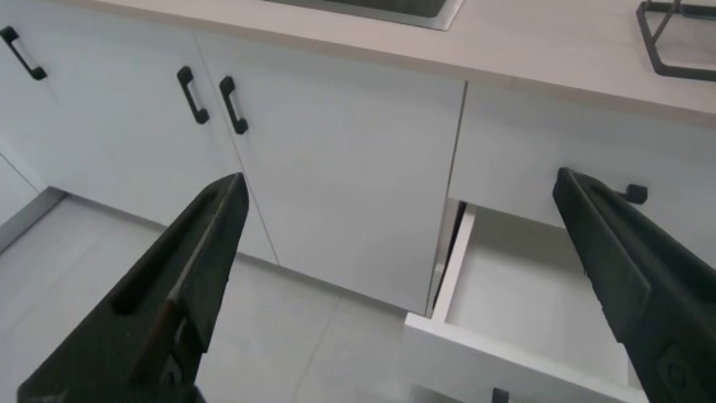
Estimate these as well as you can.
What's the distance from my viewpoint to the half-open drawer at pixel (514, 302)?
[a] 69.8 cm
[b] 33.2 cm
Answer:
a
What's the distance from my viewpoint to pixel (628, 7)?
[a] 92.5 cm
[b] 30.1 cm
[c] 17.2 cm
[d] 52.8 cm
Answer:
d
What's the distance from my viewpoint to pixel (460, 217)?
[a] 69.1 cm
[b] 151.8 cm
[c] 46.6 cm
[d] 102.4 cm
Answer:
a
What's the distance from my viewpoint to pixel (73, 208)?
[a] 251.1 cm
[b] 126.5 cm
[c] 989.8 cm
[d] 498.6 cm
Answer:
b
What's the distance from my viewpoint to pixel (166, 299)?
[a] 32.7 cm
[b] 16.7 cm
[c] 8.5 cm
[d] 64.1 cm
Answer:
c
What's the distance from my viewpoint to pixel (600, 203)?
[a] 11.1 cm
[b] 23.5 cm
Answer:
a
